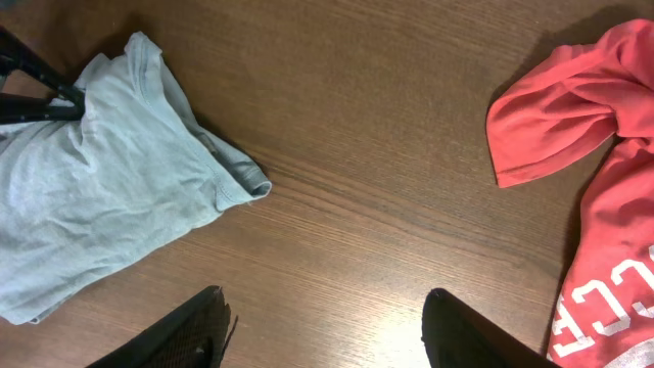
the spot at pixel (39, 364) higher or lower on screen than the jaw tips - lower
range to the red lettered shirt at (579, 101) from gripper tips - 32.1 cm
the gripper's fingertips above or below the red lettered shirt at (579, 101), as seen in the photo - below
